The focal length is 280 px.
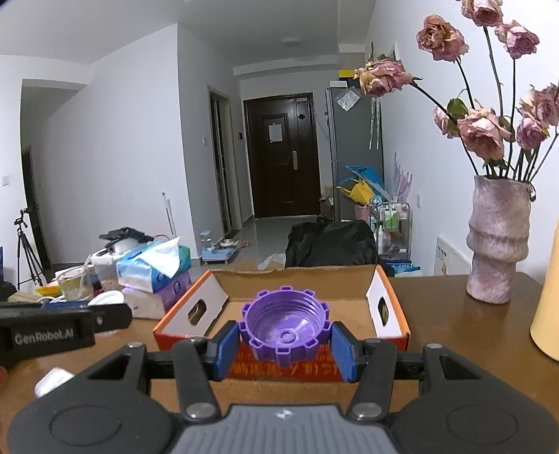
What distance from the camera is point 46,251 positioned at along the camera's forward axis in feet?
10.726

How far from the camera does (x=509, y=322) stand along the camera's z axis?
1.156ft

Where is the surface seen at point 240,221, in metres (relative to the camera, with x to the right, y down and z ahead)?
(-0.573, -0.080, 4.204)

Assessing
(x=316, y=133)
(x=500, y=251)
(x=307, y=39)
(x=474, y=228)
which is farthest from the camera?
(x=316, y=133)

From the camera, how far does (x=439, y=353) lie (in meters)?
0.075

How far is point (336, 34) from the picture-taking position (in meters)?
3.083

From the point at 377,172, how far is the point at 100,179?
3.134 metres

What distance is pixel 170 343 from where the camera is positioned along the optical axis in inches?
12.94

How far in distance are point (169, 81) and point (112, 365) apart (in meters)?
3.058

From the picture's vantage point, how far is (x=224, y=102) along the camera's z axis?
390.2cm

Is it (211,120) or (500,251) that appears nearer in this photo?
(500,251)

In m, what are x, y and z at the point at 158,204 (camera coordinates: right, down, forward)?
(-1.271, -0.258, 2.795)

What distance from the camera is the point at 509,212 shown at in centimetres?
36.6

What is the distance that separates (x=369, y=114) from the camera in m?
2.715

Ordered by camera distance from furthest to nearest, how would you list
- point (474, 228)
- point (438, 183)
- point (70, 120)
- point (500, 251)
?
point (70, 120), point (438, 183), point (474, 228), point (500, 251)

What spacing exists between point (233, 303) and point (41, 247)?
4470 millimetres

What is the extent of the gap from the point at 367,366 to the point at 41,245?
15.889 feet

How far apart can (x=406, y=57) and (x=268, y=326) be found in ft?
6.616

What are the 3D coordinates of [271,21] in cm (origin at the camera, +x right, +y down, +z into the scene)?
(-10.3, -243.5, 266.7)

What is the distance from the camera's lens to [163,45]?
237.9 cm

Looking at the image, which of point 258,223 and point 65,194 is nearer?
point 65,194

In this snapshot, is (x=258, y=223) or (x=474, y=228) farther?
(x=258, y=223)

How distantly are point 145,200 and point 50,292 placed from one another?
2386 mm
